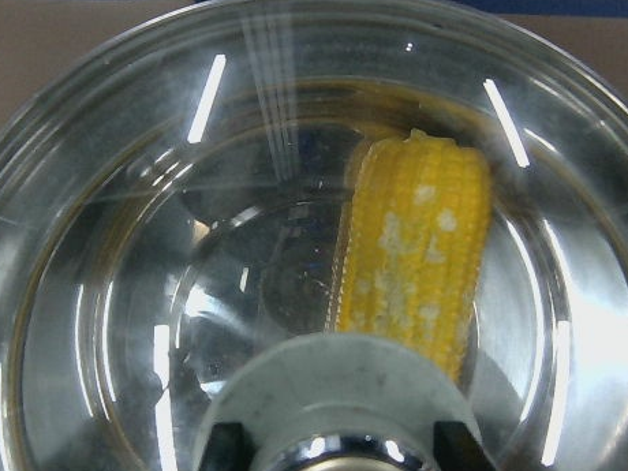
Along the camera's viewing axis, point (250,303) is 269mm out.
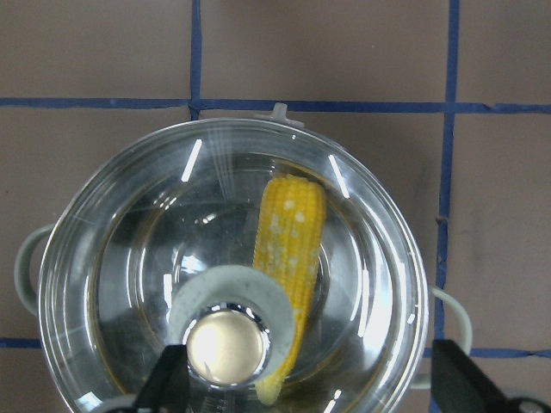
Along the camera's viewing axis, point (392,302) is 275mm out.
